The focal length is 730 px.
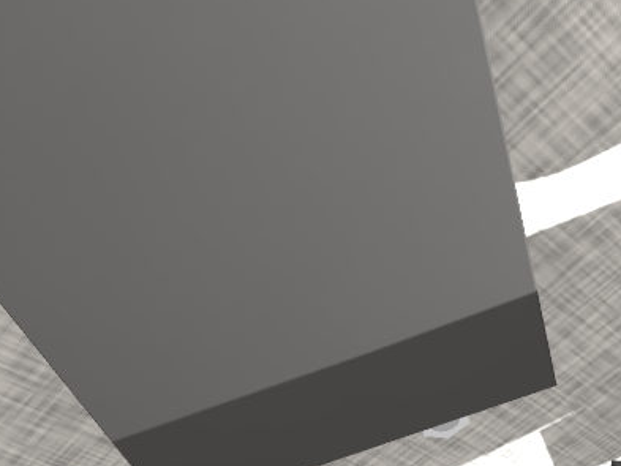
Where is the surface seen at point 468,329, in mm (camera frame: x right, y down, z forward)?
(51, 31, 237)

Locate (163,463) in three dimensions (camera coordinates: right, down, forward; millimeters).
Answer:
(-50, 79, 255)

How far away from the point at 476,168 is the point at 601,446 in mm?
194

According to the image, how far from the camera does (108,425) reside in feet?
0.791

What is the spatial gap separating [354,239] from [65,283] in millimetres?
82

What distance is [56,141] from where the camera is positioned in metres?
0.182

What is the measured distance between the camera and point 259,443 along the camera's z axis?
0.838 ft

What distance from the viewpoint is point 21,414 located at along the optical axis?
0.274m

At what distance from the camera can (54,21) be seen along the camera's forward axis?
0.544ft

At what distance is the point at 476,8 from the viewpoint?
6.92 inches

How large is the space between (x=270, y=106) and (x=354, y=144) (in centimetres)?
2.5

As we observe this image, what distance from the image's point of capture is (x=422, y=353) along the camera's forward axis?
241mm

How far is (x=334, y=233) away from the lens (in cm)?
20.9
